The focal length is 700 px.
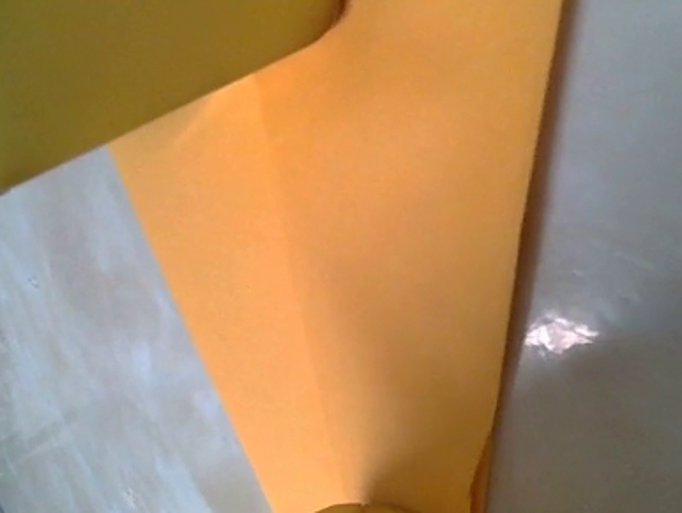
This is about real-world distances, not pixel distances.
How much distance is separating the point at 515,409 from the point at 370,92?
36mm

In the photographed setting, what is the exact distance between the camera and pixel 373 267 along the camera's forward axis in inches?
3.23

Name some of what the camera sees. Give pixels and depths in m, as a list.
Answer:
- paper [393, 255]: 0.079 m

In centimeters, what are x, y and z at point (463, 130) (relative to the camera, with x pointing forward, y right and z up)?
(6.7, 1.2, 1.2)

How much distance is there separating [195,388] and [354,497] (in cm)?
4.7

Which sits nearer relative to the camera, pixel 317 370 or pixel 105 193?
pixel 317 370

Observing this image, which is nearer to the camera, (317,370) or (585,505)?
(585,505)

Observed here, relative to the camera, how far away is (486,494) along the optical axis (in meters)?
0.077

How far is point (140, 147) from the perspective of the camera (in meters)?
0.124

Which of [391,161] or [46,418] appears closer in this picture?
[391,161]

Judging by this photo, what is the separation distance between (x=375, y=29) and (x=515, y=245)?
0.026 m

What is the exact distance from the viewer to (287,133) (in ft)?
0.288

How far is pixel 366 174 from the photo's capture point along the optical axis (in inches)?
3.08

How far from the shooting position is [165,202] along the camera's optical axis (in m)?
0.122

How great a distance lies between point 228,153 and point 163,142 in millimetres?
22

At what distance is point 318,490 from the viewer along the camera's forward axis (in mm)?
104

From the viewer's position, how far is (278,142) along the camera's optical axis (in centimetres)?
9.0

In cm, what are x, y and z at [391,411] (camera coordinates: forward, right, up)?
(8.6, 0.6, -1.9)
